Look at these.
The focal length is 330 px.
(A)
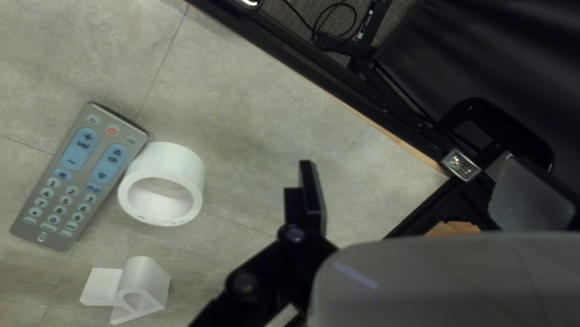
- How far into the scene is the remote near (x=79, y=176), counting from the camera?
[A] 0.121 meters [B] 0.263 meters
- B
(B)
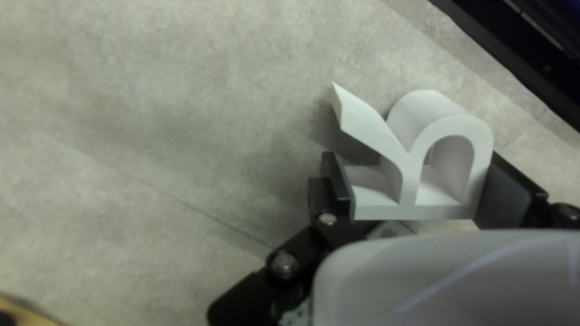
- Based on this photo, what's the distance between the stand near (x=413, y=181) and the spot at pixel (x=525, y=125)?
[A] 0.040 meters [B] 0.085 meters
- B
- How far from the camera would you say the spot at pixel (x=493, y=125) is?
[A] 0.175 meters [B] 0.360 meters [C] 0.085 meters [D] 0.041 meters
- A
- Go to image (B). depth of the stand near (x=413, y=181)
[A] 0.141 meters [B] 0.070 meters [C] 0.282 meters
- A
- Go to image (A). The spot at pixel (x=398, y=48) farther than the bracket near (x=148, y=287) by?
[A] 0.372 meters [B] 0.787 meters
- B
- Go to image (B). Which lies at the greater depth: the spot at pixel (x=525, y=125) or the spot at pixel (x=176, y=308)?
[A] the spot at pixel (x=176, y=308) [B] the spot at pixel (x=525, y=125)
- A
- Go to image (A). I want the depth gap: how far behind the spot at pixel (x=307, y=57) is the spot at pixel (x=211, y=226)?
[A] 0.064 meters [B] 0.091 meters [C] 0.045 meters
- B
